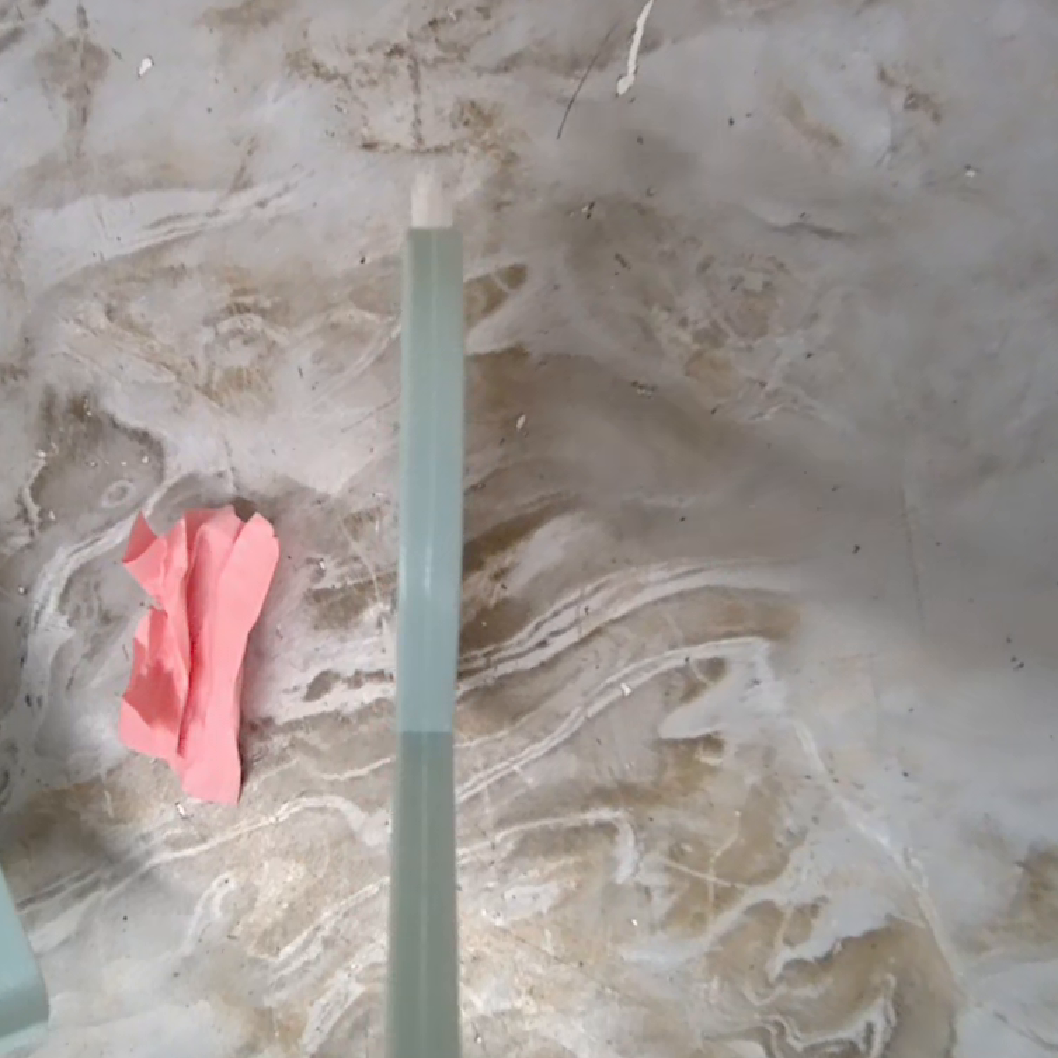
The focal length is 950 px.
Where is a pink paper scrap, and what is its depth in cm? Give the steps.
Location: (202, 567)
Endpoints: (167, 762), (209, 509)
Size in the image = sqrt((209 - 167)^2 + (762 - 509)^2) = 256 px
Actual size: about 6.0 cm
Distance from the camera = focal length * actual size / size in the image = 950 * 6.0 / 256 = 22.3 cm
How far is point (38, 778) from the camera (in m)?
0.24
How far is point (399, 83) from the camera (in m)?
0.21
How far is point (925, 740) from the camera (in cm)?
21.0
